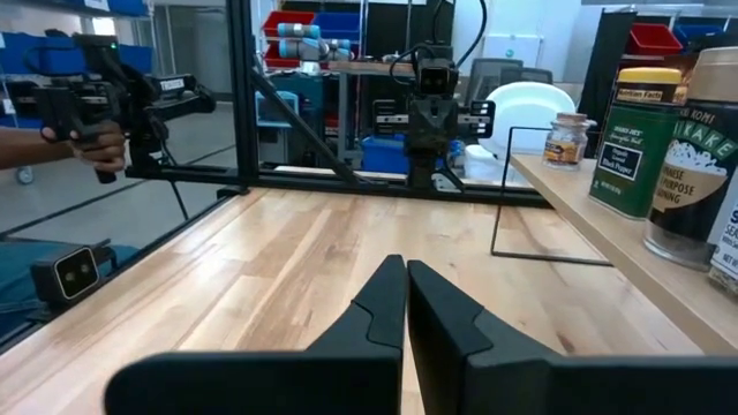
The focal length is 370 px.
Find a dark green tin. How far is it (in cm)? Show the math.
Position in the image: (639, 127)
Endpoints: (614, 209), (647, 103)
Size in the image = √((647 - 614)² + (209 - 103)²) = 111 px
True size ≈ 7.9 cm
Depth = focal length × true size / size in the image = 370 × 7.9 / 111 = 26.3 cm
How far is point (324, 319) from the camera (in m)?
0.38
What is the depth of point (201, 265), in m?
0.47
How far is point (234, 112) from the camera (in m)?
0.74
